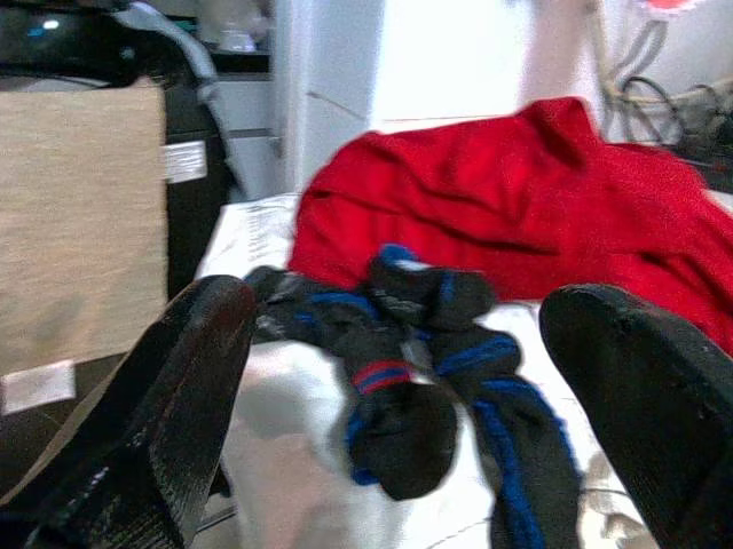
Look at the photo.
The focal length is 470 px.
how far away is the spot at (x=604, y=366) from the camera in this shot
~84 mm

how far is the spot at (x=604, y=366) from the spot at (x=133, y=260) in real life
~547 mm

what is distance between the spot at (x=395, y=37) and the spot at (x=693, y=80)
~451 mm

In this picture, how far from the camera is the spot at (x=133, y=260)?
~533 mm

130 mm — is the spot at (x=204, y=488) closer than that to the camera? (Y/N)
Y

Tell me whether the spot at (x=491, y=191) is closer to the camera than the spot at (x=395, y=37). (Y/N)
Y

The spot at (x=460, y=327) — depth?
~190 mm

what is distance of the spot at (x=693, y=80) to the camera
~591 mm

